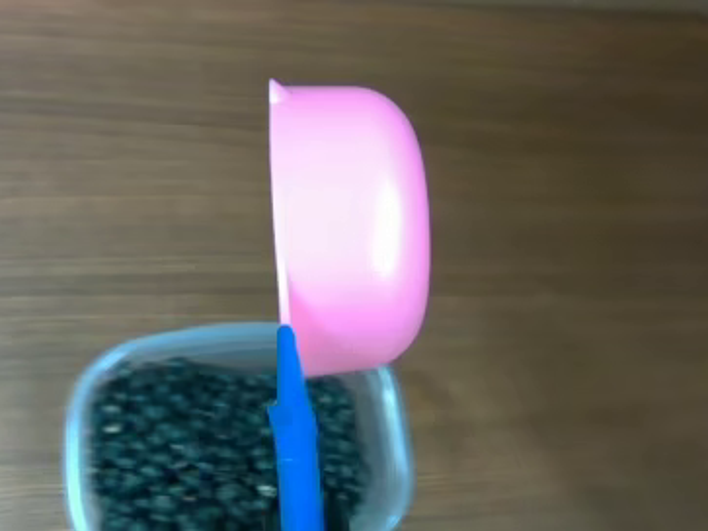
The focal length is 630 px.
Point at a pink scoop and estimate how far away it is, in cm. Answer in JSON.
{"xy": [348, 163], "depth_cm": 13.3}
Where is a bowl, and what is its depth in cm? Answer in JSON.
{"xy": [235, 344], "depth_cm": 31.8}
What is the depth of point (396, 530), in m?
0.371
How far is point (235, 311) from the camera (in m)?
0.397
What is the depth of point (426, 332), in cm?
41.4
